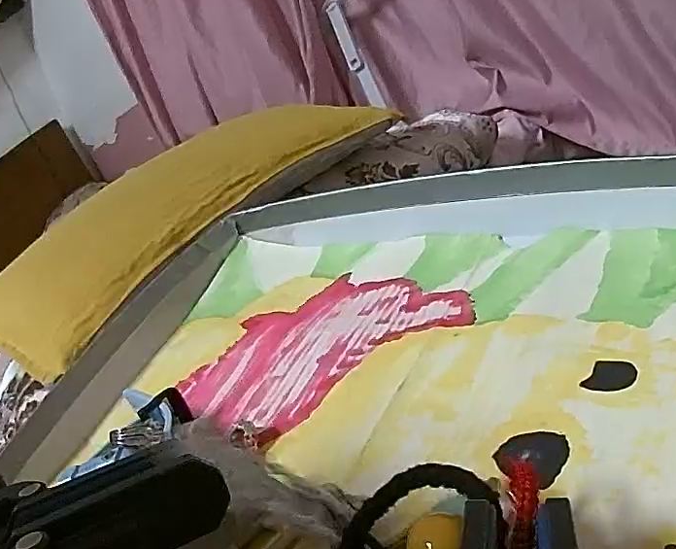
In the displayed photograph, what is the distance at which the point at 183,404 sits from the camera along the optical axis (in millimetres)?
252

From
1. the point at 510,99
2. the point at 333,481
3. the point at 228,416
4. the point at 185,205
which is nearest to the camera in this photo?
the point at 333,481

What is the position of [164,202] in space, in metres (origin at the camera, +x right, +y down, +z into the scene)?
(-0.211, -0.089, 0.696)

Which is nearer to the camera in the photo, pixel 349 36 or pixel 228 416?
pixel 228 416

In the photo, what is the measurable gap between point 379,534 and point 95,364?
8.84 inches

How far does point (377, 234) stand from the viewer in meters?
0.333

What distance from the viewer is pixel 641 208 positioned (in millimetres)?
237

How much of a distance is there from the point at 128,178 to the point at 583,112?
917 millimetres

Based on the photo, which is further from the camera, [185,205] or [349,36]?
[349,36]

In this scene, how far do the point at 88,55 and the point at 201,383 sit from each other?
2.286 meters

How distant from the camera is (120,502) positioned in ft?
0.393

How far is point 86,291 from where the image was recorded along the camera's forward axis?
0.583 metres

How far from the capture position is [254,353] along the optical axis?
0.288 metres

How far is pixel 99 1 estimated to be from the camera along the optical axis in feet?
5.786

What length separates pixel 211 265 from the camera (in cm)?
38.3

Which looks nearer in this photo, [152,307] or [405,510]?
[405,510]

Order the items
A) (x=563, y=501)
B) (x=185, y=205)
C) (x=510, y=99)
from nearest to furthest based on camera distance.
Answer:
(x=563, y=501) → (x=185, y=205) → (x=510, y=99)

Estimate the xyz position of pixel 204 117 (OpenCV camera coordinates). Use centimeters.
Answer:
(-45.9, -51.8, 190.2)

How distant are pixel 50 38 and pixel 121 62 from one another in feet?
2.218

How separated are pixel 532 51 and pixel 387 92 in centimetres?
36.8

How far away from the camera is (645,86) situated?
1.060m

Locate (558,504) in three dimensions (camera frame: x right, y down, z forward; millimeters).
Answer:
(41, 44, 102)

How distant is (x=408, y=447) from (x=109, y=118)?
2.460 metres
